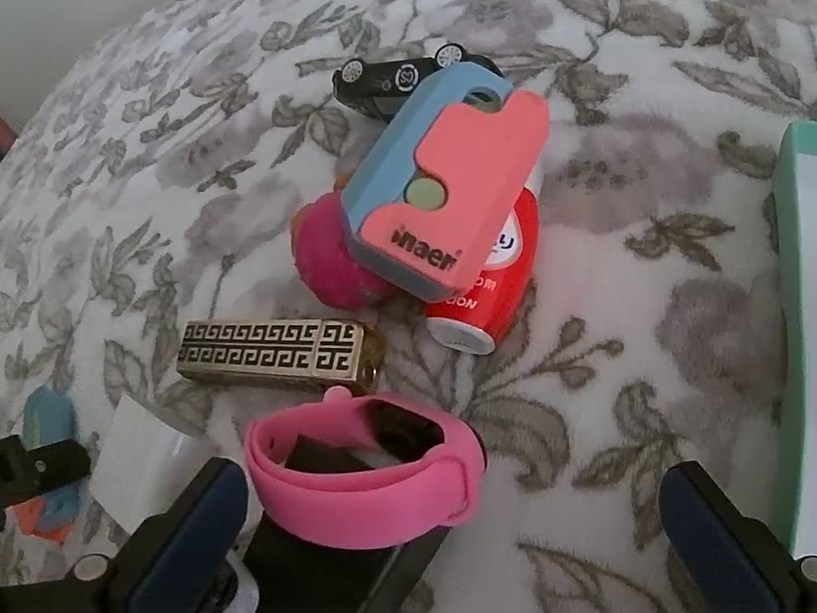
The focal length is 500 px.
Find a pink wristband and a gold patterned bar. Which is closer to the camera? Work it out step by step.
Pink wristband: pixel (392, 504), depth ≈ 9.6 cm
Gold patterned bar: pixel (307, 354), depth ≈ 15.0 cm
Compare the depths: 9.6 < 15.0
Answer: pink wristband
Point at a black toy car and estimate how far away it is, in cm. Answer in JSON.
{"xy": [370, 88], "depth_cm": 18.4}
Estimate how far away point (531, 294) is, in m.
0.154
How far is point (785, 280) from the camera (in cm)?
12.1
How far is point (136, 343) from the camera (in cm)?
19.9
